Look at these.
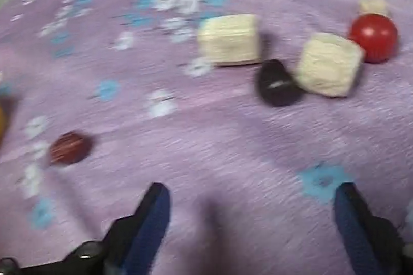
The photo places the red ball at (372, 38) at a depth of 15.8 centimetres.
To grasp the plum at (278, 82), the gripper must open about 2.0 centimetres.
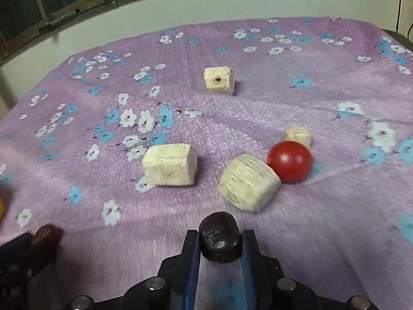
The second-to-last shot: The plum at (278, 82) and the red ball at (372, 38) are 5.8 centimetres apart.
